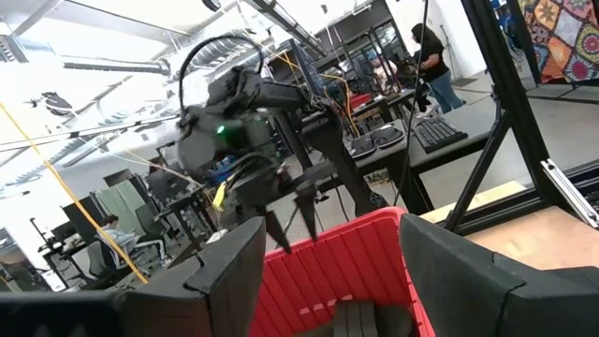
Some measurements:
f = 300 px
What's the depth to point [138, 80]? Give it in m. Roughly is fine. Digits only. 4.4
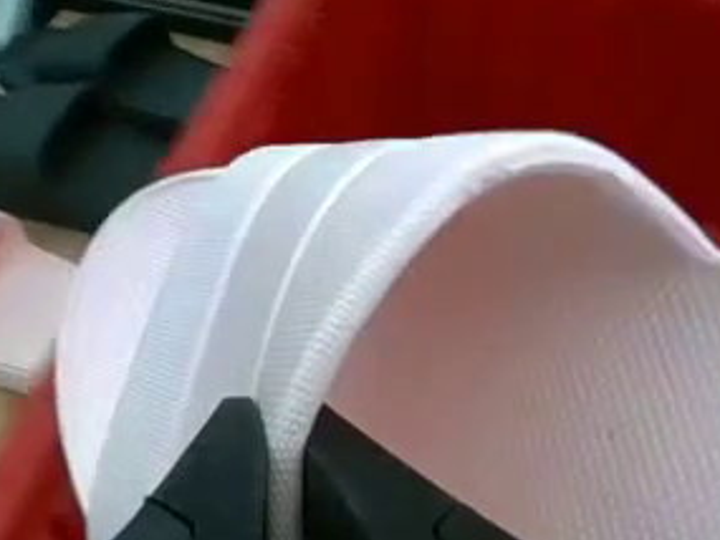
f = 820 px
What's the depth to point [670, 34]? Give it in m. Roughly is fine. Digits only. 0.4
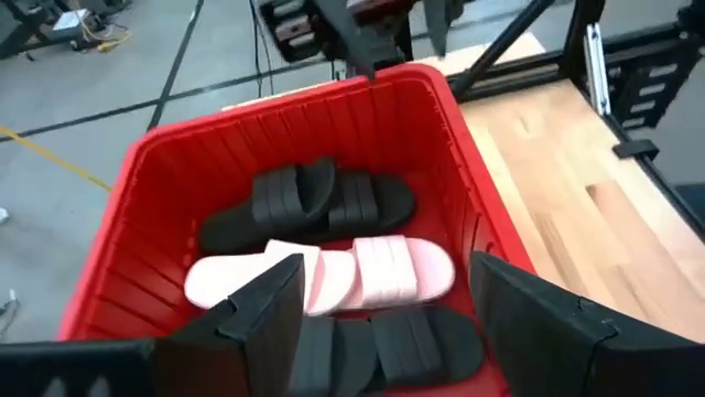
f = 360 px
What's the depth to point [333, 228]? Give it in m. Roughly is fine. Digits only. 0.5
